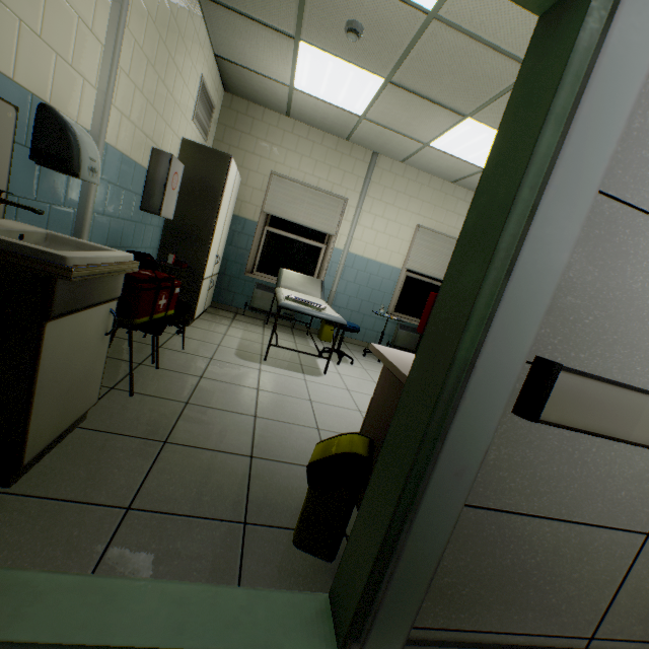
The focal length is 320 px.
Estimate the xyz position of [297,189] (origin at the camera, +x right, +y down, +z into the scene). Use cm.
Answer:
(-45, -225, 539)

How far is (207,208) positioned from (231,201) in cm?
80

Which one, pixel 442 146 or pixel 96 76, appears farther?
pixel 442 146

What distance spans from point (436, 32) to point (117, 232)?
3.15 metres

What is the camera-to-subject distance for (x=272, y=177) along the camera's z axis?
5.30 metres

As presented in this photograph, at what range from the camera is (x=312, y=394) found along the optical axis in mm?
3191

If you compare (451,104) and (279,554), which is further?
(451,104)

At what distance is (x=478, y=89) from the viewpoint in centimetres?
317

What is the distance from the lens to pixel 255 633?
106 centimetres

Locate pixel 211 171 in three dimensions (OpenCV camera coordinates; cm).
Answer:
(-131, -177, 376)

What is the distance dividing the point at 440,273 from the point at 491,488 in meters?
5.56

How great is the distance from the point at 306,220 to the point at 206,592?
16.9 feet

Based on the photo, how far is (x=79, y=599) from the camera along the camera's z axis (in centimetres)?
100

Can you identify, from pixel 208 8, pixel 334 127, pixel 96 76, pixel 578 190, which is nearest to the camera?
pixel 578 190

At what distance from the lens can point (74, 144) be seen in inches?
66.7

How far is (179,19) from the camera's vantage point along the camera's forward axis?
2898mm

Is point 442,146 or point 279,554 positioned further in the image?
point 442,146

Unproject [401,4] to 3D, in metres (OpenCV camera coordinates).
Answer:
(0.59, -2.46, 2.49)

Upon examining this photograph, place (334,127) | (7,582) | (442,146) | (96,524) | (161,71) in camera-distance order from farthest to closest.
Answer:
(334,127) → (442,146) → (161,71) → (96,524) → (7,582)

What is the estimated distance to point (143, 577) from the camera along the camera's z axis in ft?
3.75

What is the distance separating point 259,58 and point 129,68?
2036 mm

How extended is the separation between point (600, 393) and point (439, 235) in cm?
548

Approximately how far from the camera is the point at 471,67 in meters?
2.91
